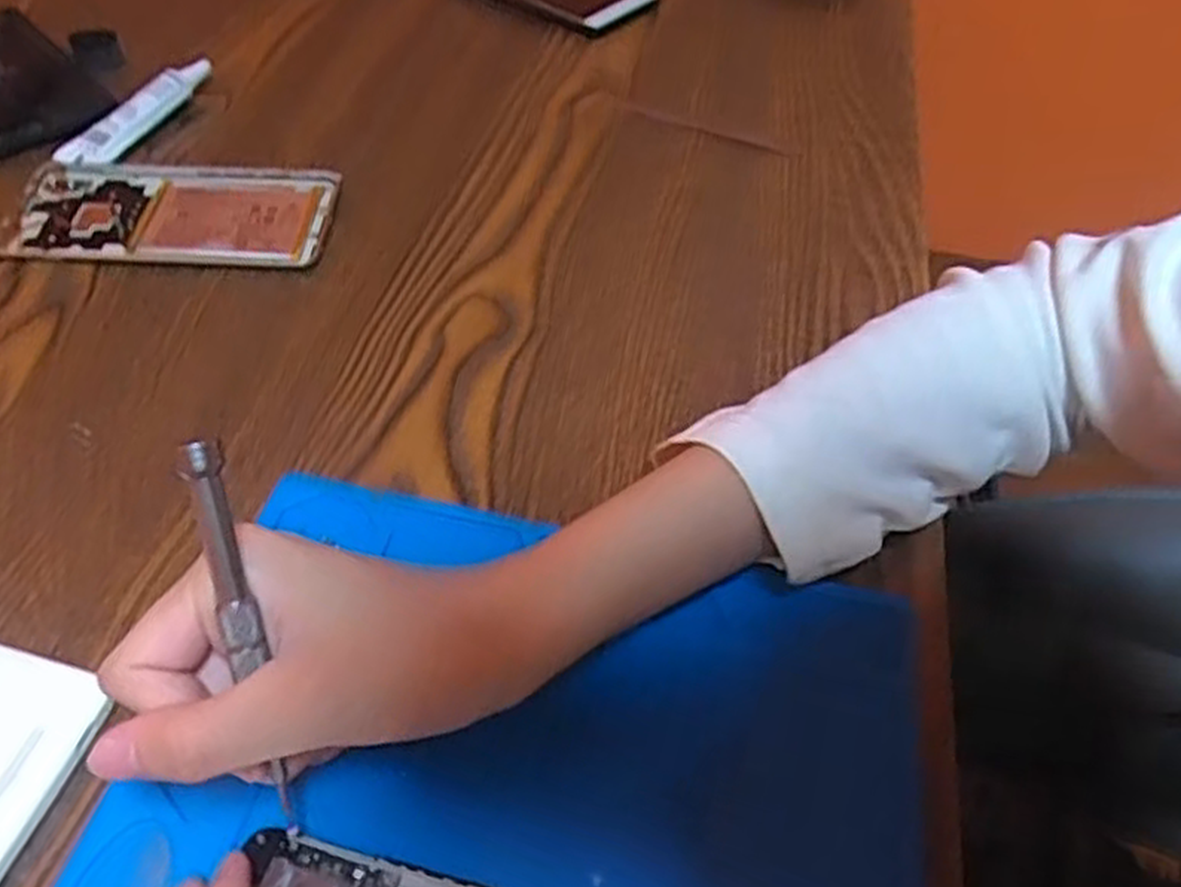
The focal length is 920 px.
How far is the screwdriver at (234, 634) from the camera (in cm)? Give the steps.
Edge pixels: (199, 439), (289, 832)
Actual span across the line of sight ≈ 10.3 cm
Span in the image = √((289 - 199)² + (832 - 439)²) = 403 px
Depth = focal length · actual span / span in the image = 920 · 10.3 / 403 = 23.5 cm
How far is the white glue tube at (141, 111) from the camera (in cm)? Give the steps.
Edge pixels: (65, 165), (210, 60)
Actual span across the line of sight ≈ 9.7 cm
Span in the image = √((210 - 65)² + (165 - 60)²) = 179 px
Depth = focal length · actual span / span in the image = 920 · 9.7 / 179 = 49.9 cm
